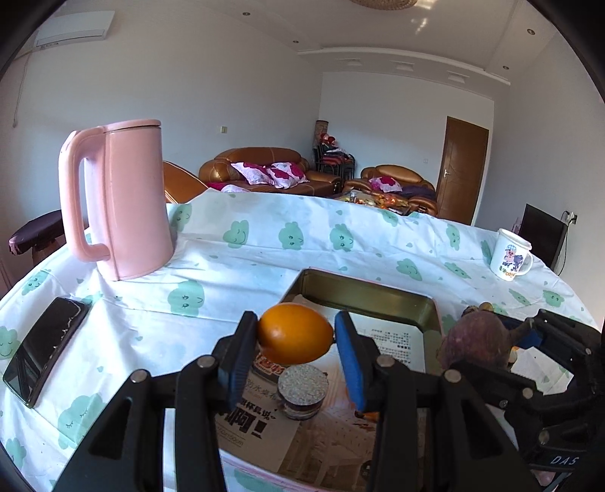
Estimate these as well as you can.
Let me know whether the small jar located at column 303, row 392 is farther from the camera than 80 millimeters. True or false?
True
Find the depth of the orange fruit located at column 295, row 339.
105 millimeters
I'd like the distance from the camera to the pink kettle located at column 121, row 197.
227 millimeters
